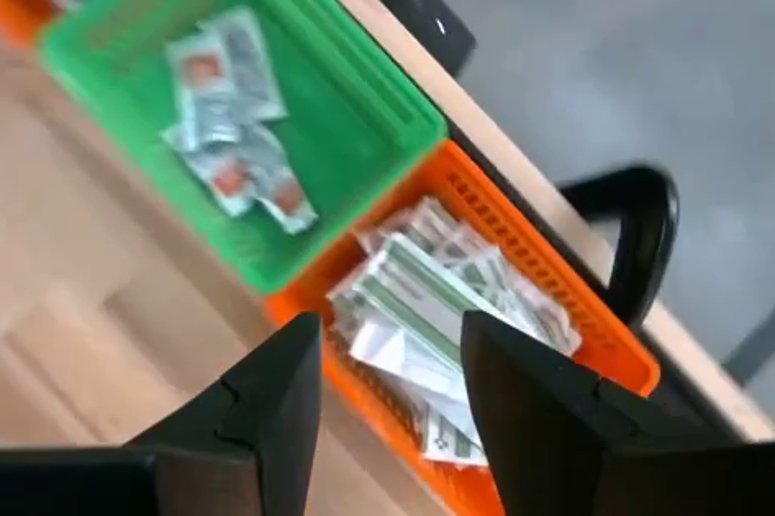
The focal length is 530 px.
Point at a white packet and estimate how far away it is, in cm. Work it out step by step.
Location: (261, 100)
Endpoints: (225, 11), (273, 119)
Span in the image = sqrt((273 - 225)^2 + (119 - 11)^2) = 118 px
Actual span: about 6.5 cm
Depth = focal length * actual span / span in the image = 530 * 6.5 / 118 = 29.2 cm
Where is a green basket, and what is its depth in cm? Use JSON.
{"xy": [362, 126], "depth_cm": 28.9}
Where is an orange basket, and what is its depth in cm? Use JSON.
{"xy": [446, 179], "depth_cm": 25.8}
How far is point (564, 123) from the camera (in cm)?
118.4
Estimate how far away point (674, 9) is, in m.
1.222
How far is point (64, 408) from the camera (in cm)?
27.5
